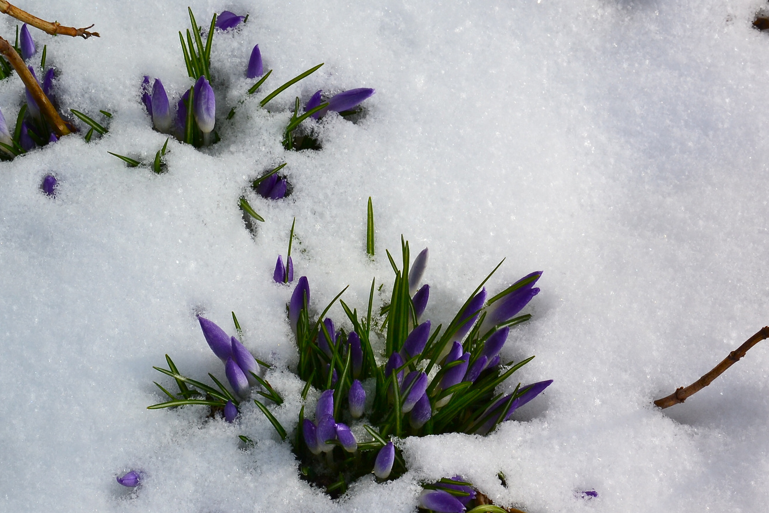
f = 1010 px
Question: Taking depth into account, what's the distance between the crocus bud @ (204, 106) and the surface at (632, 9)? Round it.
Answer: 36cm.

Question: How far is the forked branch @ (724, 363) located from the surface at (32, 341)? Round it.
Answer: 43cm.

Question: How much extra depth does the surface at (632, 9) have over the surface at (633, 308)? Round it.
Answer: 12cm.

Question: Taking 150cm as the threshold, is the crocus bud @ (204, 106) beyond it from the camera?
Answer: No.

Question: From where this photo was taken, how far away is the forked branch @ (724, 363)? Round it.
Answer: 62cm.

